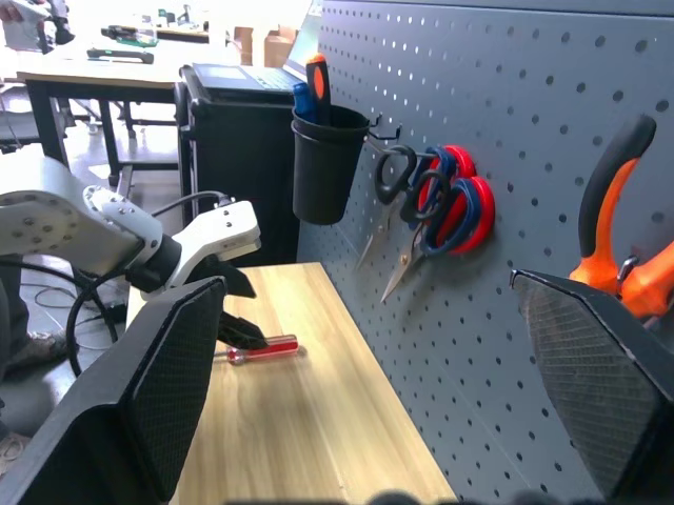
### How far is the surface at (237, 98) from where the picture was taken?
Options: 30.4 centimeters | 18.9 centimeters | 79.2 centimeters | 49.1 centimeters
79.2 centimeters

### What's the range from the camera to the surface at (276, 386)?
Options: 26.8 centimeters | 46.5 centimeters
46.5 centimeters

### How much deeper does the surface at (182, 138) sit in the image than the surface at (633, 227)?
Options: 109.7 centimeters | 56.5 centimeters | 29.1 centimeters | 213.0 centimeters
56.5 centimeters

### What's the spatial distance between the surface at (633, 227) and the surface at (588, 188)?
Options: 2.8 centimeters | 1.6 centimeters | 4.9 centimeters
4.9 centimeters

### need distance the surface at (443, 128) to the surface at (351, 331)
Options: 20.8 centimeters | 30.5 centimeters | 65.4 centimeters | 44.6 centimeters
30.5 centimeters

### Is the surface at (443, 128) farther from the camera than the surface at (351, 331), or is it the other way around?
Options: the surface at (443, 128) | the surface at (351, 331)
the surface at (351, 331)

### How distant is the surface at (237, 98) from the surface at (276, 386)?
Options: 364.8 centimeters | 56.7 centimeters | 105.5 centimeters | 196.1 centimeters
56.7 centimeters

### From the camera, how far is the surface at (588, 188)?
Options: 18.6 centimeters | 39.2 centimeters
18.6 centimeters

